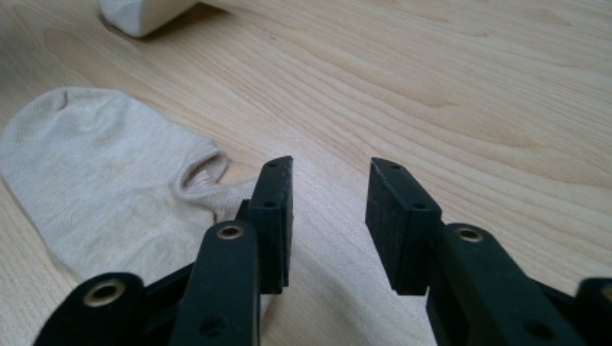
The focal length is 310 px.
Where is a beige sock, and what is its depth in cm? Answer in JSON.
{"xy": [111, 173], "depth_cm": 15.4}
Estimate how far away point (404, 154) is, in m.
0.169
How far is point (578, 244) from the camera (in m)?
0.138
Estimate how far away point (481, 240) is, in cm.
6.8
